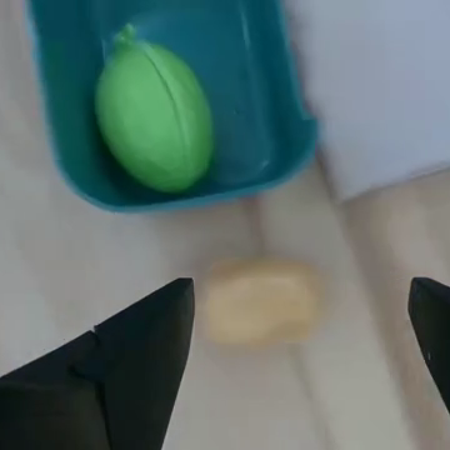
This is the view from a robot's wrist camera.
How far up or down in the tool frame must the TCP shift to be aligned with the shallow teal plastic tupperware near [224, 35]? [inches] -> up by 3.1 inches
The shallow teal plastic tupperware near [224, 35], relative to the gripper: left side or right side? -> left
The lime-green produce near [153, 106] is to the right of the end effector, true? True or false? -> false
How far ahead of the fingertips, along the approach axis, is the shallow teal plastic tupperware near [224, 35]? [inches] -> 5.9 inches
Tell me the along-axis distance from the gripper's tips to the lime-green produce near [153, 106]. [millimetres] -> 85 millimetres
